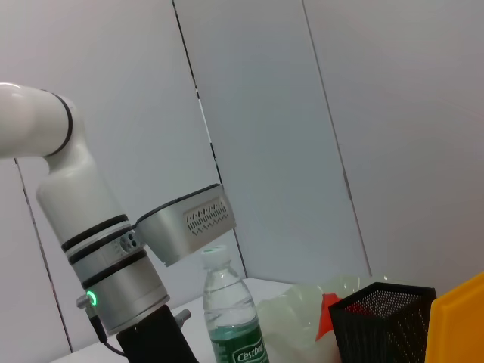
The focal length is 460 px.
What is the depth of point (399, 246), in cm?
68.0
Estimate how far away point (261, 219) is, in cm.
97.2
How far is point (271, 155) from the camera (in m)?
0.886
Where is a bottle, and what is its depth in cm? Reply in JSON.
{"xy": [229, 306], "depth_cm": 50.7}
